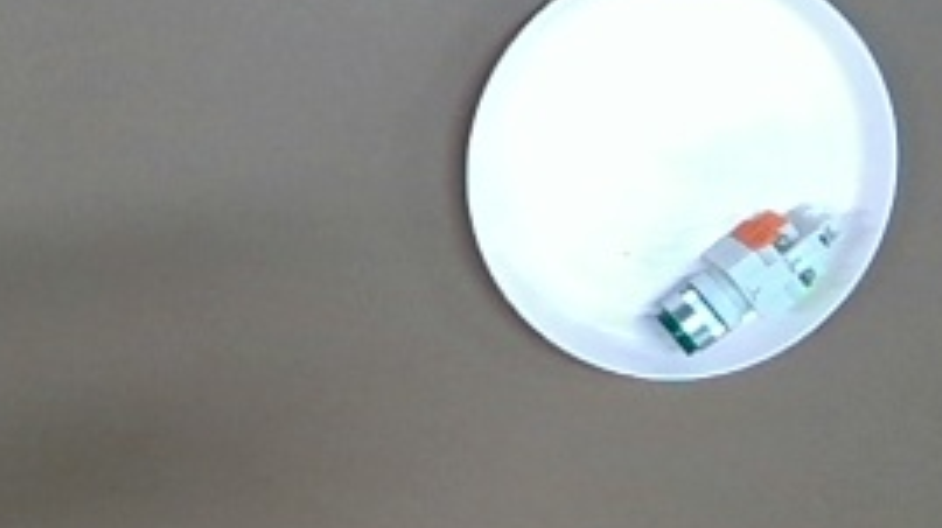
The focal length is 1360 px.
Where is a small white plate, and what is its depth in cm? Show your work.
Position in the image: (691, 92)
Edge pixels: (467, 166), (894, 166)
Size in pixels = 894 − 467 = 427 px
True size ≈ 18.6 cm
Distance from the camera = focal length × true size / size in pixels = 1360 × 18.6 / 427 = 59.2 cm
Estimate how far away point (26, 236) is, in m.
0.605
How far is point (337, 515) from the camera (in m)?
0.625
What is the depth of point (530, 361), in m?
0.612
